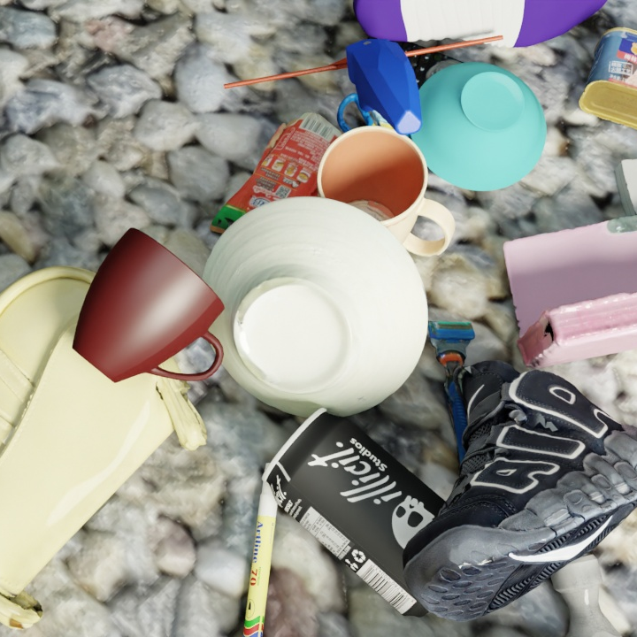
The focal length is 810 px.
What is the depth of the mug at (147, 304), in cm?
56.6
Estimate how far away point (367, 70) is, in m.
0.61
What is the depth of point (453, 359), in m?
0.63
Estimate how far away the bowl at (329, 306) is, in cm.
58.9
